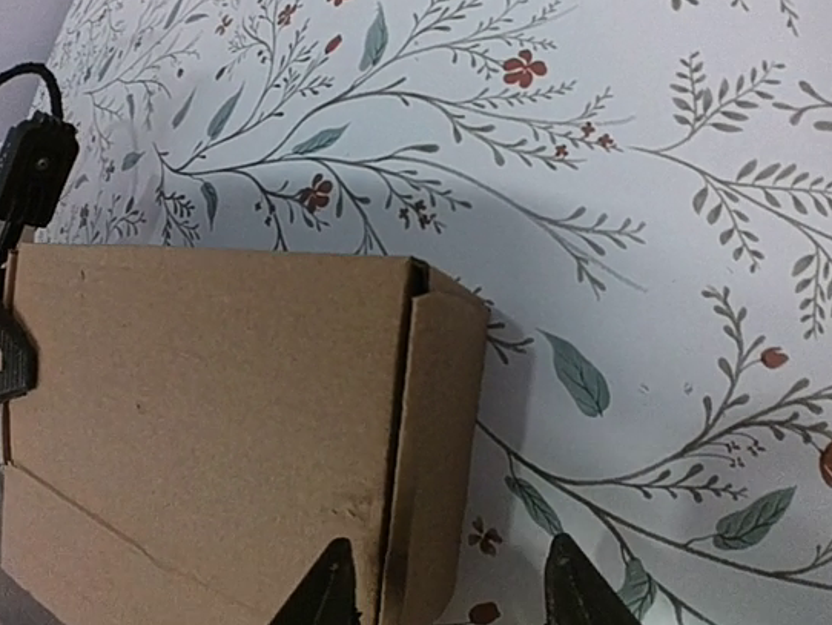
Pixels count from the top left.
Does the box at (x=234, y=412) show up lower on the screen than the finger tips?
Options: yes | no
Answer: no
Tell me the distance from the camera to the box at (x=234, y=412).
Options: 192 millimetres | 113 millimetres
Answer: 113 millimetres
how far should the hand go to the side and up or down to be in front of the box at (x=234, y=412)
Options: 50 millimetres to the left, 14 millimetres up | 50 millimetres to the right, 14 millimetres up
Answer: 50 millimetres to the left, 14 millimetres up
